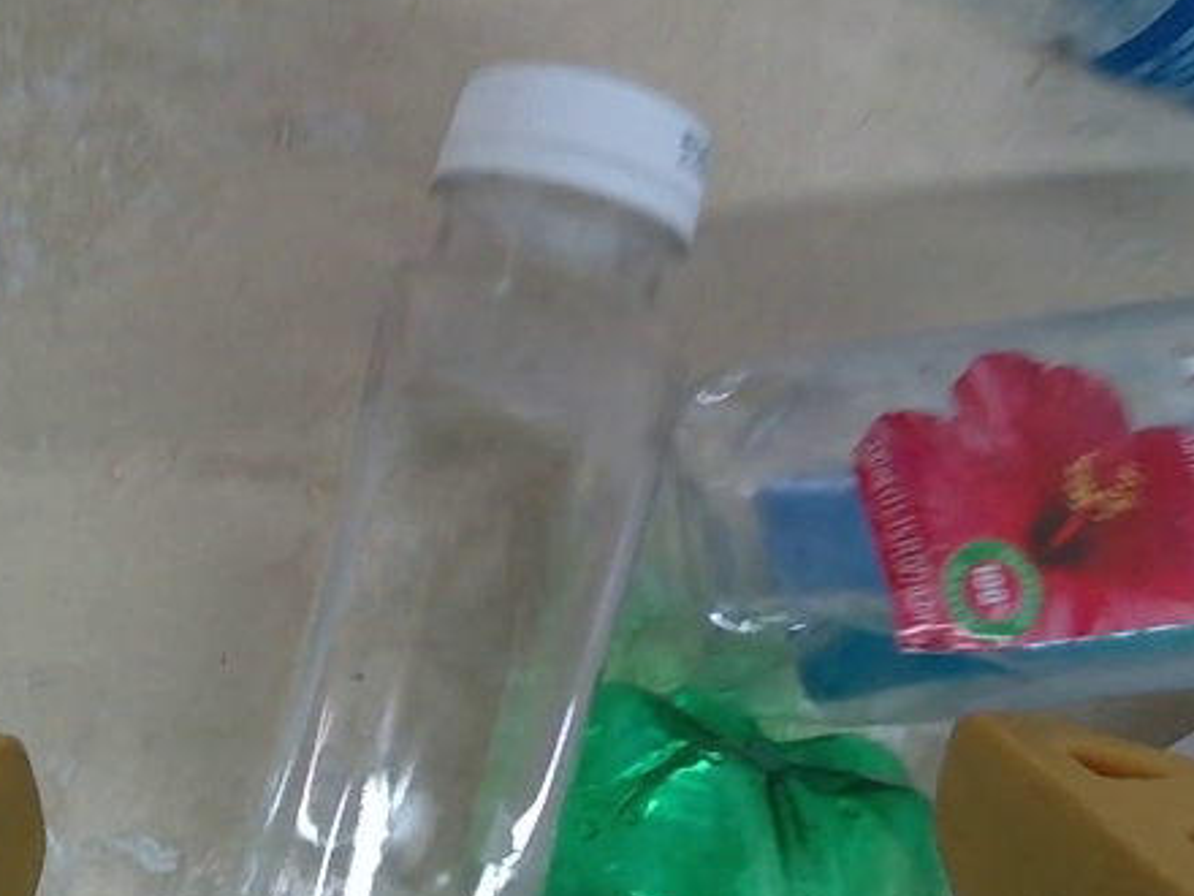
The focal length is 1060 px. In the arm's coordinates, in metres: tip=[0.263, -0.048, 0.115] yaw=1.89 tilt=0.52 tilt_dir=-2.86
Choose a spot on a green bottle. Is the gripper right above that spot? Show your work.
Green bottle: at (747, 881)
Where the gripper would land: (464, 612)
Offset right in the image: about 0.038 m
Offset up in the image: about -0.031 m
Image right, in the arm's axes = (cos(yaw), sin(yaw)) = (cos(1.89), sin(1.89)) = (-0.314, 0.949)
Image up, in the arm's axes = (-sin(yaw), cos(yaw)) = (-0.949, -0.314)
Move = offset right * image right + offset up * image up = 0.038 * (-0.314, 0.949) + (-0.031) * (-0.949, -0.314) = (0.017, 0.046) m
Goal = tip + move = (0.263, -0.048) + (0.017, 0.046) = (0.280, -0.002) m
Distance to move = sqrt(0.017^2 + 0.046^2) = 0.049 m
Lined up (within 0.02 m)? 0.049 >= 0.02, so no
